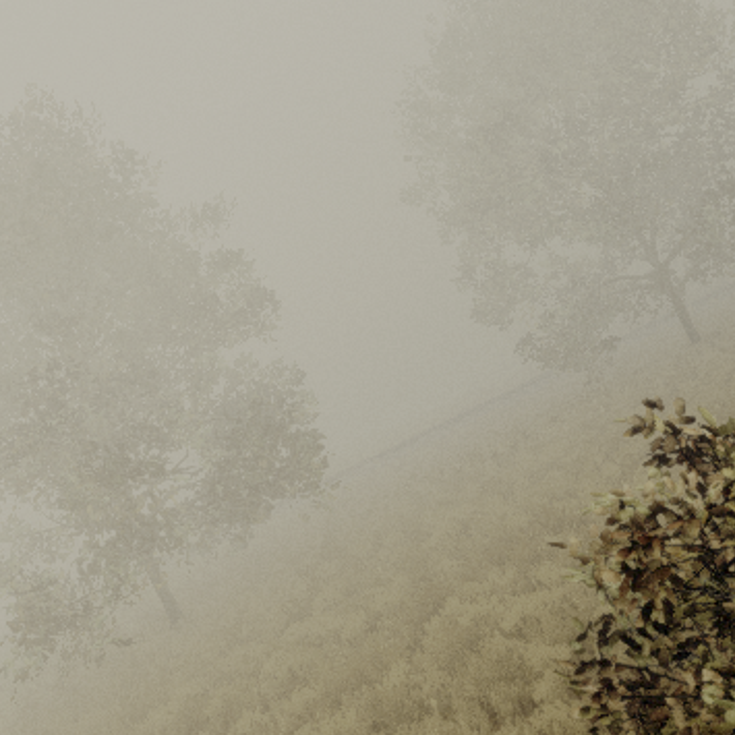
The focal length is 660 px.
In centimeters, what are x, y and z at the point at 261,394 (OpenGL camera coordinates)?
(-370, -83, -2272)

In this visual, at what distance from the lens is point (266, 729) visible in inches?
407

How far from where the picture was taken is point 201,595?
2325 cm

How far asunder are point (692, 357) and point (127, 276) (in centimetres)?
2079

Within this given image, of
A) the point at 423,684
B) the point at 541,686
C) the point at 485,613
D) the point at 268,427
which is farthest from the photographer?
the point at 268,427

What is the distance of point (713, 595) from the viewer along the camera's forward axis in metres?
4.68

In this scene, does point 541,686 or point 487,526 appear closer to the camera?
point 541,686

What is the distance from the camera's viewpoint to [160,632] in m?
19.9

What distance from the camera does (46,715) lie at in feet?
53.8

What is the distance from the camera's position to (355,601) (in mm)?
13826

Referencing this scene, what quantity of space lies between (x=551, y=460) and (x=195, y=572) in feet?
56.7

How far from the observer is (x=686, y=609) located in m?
4.51

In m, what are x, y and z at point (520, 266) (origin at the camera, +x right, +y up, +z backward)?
(7.35, 5.11, -32.78)

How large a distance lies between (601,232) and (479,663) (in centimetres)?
1913

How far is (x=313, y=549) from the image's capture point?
22826mm

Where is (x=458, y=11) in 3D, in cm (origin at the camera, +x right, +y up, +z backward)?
(380, 1508, -2679)

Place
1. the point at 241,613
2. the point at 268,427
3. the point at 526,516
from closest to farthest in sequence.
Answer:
the point at 526,516
the point at 241,613
the point at 268,427

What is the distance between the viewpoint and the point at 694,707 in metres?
4.64

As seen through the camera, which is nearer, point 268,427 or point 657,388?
point 268,427

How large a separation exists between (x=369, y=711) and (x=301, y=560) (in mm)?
12615

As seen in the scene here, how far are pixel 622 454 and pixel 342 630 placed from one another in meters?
7.14

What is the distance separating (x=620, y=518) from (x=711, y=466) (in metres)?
1.00

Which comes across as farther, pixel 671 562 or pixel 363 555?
pixel 363 555
